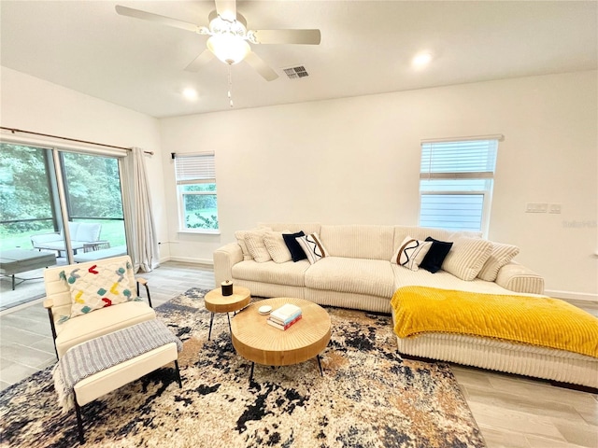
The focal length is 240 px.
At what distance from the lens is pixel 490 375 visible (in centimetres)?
176

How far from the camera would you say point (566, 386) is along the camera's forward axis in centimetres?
162

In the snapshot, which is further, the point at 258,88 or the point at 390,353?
the point at 258,88

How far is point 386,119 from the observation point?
334 cm

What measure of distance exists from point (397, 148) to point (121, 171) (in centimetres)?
451

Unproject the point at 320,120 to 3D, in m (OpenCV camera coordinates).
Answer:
(0.32, -1.58, 3.62)

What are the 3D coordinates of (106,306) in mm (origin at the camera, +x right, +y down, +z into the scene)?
(-1628, 701, 2002)

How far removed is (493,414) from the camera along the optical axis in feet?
4.76

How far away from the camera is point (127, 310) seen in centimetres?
196

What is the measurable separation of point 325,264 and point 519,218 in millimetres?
2581

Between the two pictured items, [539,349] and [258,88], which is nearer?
[539,349]

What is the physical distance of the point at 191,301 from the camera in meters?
2.96

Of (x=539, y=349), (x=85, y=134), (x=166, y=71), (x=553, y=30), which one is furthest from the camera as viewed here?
(x=85, y=134)

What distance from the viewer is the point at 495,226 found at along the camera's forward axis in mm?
3125

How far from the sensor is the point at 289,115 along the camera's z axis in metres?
3.74

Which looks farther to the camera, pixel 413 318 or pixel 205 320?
pixel 205 320

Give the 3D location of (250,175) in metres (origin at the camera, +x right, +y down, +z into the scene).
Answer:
(-0.83, -0.83, 4.09)

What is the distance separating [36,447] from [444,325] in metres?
2.58

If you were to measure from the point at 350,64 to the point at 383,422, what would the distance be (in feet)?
10.3

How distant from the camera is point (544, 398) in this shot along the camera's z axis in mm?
1560

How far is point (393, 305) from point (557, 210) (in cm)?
262

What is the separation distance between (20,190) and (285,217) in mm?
3408

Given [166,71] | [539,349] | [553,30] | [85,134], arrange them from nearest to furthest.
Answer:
[539,349]
[553,30]
[166,71]
[85,134]
